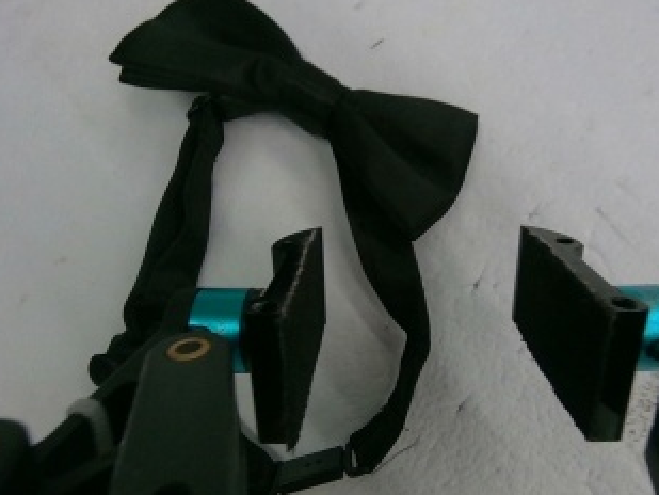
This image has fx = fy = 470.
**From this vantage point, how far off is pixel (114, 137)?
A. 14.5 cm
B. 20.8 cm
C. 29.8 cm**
A. 14.5 cm

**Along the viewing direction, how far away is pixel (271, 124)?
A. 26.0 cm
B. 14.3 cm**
B. 14.3 cm

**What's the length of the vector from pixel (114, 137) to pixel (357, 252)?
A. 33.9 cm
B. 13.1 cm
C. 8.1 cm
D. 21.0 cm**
C. 8.1 cm

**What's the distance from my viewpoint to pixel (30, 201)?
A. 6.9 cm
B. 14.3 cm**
B. 14.3 cm

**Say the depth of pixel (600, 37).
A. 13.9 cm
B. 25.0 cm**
A. 13.9 cm

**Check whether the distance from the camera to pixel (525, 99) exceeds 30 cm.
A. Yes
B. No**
B. No

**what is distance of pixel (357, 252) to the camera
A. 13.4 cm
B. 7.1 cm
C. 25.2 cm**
A. 13.4 cm

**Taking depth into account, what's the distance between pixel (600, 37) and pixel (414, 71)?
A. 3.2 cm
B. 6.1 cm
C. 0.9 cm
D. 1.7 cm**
B. 6.1 cm

